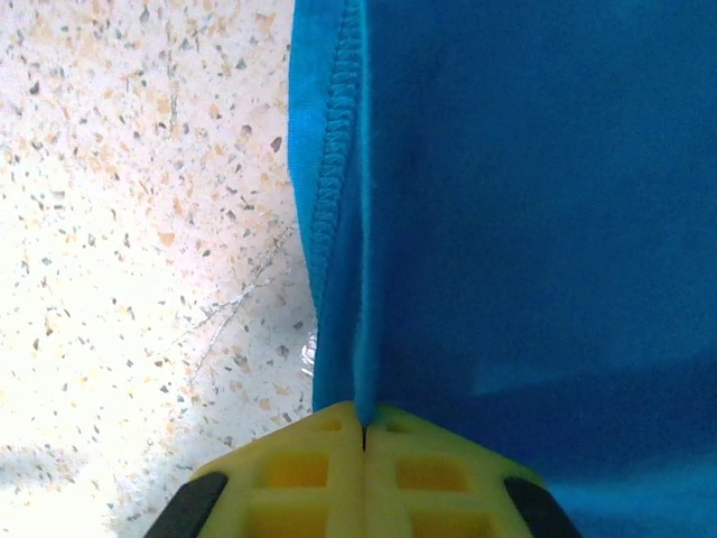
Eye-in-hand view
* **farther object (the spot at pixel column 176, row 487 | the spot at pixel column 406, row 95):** The spot at pixel column 176, row 487.
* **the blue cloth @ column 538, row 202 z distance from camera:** 4 inches.
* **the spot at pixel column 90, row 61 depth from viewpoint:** 5 inches.
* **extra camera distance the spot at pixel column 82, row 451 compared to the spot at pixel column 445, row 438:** 3 inches.
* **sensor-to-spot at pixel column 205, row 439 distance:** 5 inches.
